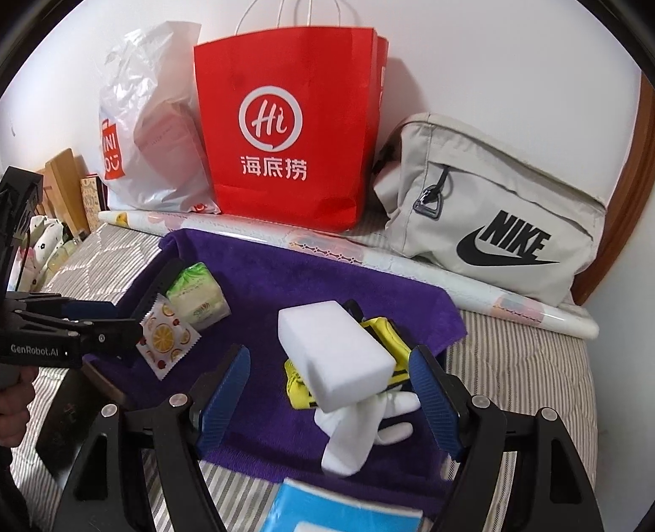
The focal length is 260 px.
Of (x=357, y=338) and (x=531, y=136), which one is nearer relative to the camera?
(x=357, y=338)

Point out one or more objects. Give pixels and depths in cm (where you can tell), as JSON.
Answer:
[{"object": "white sock", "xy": [346, 436], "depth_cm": 14.7}, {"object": "red paper bag", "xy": [291, 133], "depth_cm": 27.6}, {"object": "rolled patterned sheet", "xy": [324, 246], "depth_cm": 29.0}, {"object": "white plastic bag", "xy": [152, 137], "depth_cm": 27.5}, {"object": "yellow mesh pouch", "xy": [384, 335]}, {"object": "blue pack", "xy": [324, 516]}]

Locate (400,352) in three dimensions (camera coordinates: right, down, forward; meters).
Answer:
(0.057, 0.066, 0.187)

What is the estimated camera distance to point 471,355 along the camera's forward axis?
9.41 inches

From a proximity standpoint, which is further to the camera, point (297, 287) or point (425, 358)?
point (297, 287)

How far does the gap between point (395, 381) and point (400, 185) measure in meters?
0.226

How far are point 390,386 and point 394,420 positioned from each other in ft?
0.118

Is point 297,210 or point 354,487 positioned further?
point 297,210

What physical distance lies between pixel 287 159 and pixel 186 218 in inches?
6.37

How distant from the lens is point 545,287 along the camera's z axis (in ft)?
0.803

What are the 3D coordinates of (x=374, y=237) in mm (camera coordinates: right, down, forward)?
(68, -41, 370)

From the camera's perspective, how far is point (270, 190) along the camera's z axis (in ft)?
1.110

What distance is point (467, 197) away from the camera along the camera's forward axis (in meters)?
0.252

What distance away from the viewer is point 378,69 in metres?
0.230

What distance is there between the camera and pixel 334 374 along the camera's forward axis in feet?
0.452

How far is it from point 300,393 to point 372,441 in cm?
6.2

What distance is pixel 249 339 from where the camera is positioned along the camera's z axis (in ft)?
0.777

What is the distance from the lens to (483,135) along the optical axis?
0.753 ft
